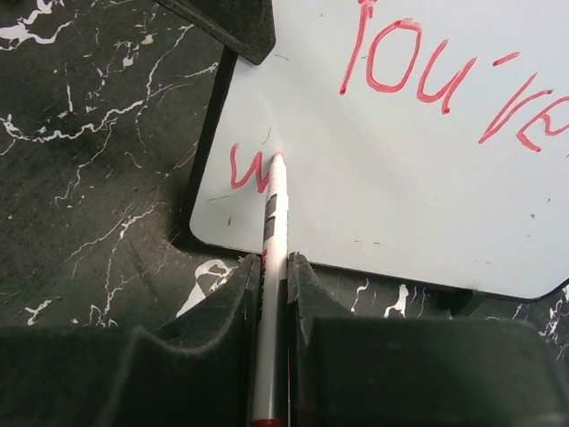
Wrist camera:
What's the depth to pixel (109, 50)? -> About 10.0 inches from the camera.
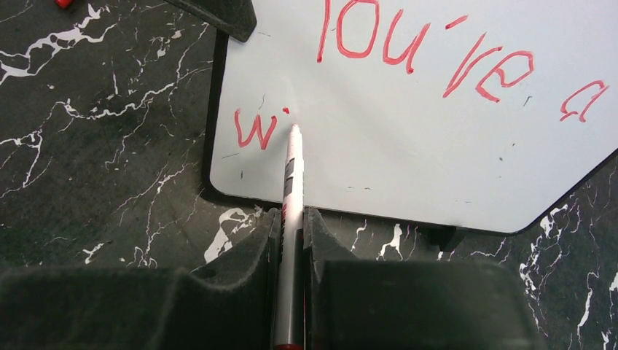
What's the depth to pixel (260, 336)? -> About 3.0 inches from the camera.
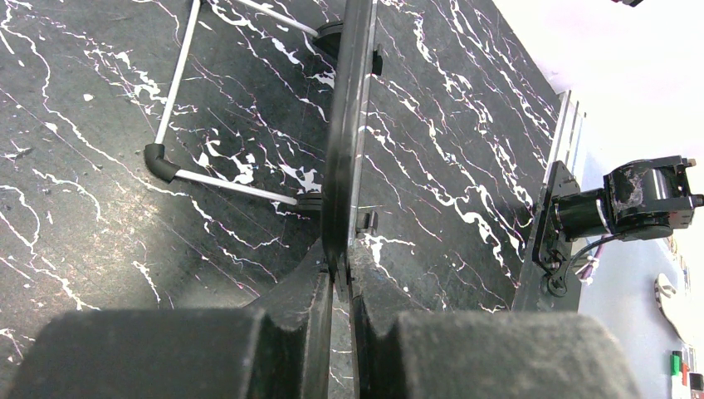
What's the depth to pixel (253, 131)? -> About 10.6 inches from the camera.
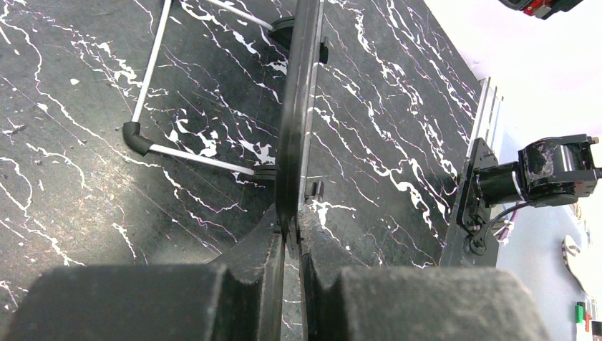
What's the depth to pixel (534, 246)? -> About 23.8 inches from the camera.
